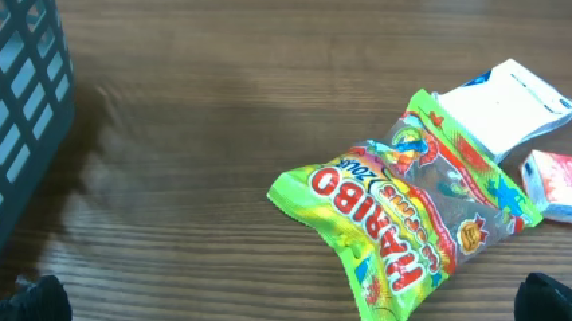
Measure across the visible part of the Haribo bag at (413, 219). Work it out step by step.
Physical size ≈ 11.3 cm
Opposite edges: (360, 144), (452, 273)
Apparent size = √((452 − 360)² + (273 − 144)²) = 158 px
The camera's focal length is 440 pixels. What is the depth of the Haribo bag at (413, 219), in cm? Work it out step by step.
Depth = focal length × physical size ÷ apparent size = 440 × 11.3 ÷ 158 = 31.5 cm
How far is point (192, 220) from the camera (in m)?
0.329
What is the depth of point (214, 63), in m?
0.426
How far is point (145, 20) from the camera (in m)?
0.453
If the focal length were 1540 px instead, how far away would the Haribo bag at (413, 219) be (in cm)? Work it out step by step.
Depth = focal length × physical size ÷ apparent size = 1540 × 11.3 ÷ 158 = 110.1 cm
